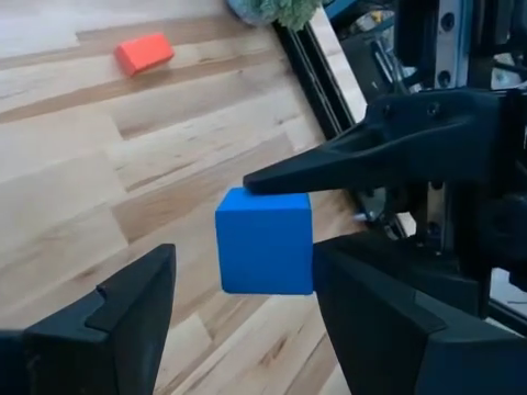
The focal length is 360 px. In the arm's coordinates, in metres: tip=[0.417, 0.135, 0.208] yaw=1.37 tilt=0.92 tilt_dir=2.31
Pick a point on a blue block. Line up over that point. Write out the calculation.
Blue block: at (264, 223)
Spot straight below the gripper: (235, 266)
Offset right in the image: about 0.003 m
Offset up in the image: about 0.013 m
Image right, in the arm's axes = (cos(yaw), sin(yaw)) = (cos(1.37), sin(1.37)) = (0.199, 0.980)
Image up, in the arm's axes = (-sin(yaw), cos(yaw)) = (-0.980, 0.199)
Move = offset right * image right + offset up * image up = 0.003 * (0.199, 0.980) + 0.013 * (-0.980, 0.199) = (-0.012, 0.006) m
Target = tip + move = (0.417, 0.135) + (-0.012, 0.006) = (0.405, 0.141) m
Length of the move = sqrt((-0.012)^2 + 0.006^2) = 0.013 m
Lined up to begin with (within 0.02 m)? 0.013 < 0.02, so yes
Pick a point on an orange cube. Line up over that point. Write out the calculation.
Orange cube: at (142, 53)
Spot straight below the gripper: (235, 266)
Offset right in the image: about 0.038 m (measured in the arm's xy plane; from this camera angle, the point appears left of the landing spot)
Offset up in the image: about 0.249 m
Image right, in the arm's axes = (cos(yaw), sin(yaw)) = (cos(1.37), sin(1.37)) = (0.199, 0.980)
Image up, in the arm's axes = (-sin(yaw), cos(yaw)) = (-0.980, 0.199)
Move = offset right * image right + offset up * image up = 0.038 * (0.199, 0.980) + 0.249 * (-0.980, 0.199) = (-0.236, 0.087) m
Target = tip + move = (0.417, 0.135) + (-0.236, 0.087) = (0.181, 0.222) m
Length of the move = sqrt((-0.236)^2 + 0.087^2) = 0.252 m
Lined up to begin with (within 0.02 m)? 0.252 >= 0.02, so no
